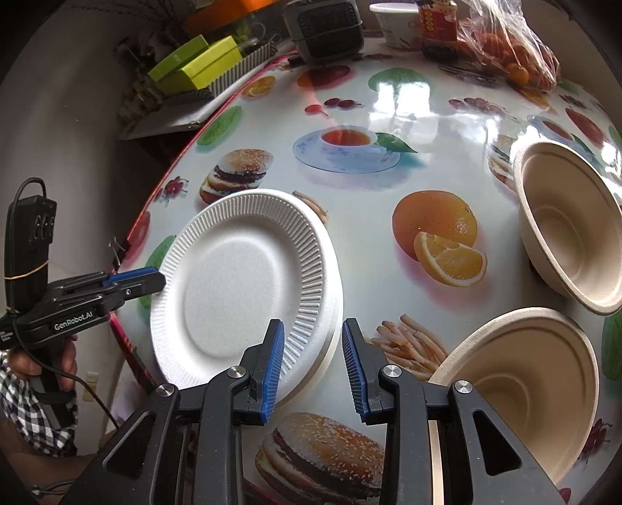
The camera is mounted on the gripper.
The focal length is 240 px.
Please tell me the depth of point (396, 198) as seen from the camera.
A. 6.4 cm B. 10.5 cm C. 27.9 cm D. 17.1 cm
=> D.
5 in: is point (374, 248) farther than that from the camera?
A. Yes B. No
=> A.
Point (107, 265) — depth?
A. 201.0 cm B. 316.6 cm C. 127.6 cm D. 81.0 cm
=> D.
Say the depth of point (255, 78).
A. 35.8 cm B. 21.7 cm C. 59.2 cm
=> A.
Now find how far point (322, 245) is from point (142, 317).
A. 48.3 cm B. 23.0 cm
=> B.
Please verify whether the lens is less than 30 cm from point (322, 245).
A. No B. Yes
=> B.
